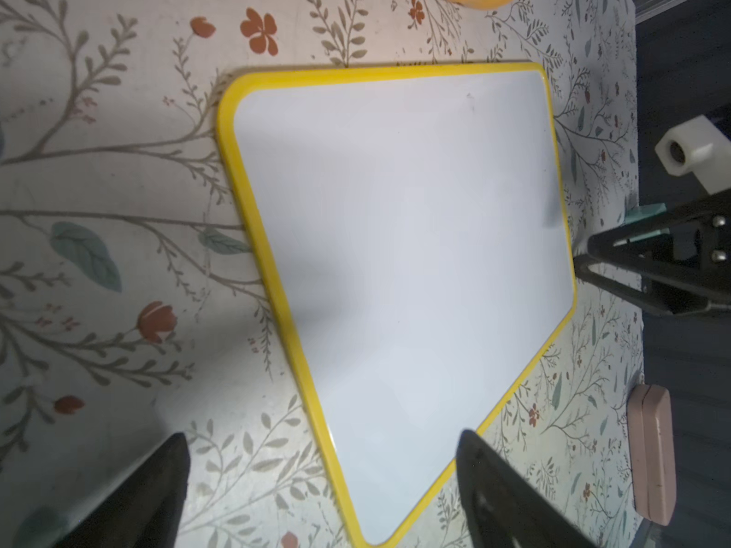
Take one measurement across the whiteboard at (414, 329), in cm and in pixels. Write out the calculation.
Actual span ≈ 21.7 cm
Edges: (377, 69), (436, 480)
Apparent span = √((436 - 377)² + (480 - 69)²) = 415 px
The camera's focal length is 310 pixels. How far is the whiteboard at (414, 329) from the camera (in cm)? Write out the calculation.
Depth = focal length · actual span / apparent span = 310 · 21.7 / 415 = 16.2 cm
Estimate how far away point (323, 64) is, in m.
0.138
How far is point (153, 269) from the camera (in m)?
0.100
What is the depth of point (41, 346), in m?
0.085
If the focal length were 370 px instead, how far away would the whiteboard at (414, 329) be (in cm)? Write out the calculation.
Depth = focal length · actual span / apparent span = 370 · 21.7 / 415 = 19.3 cm
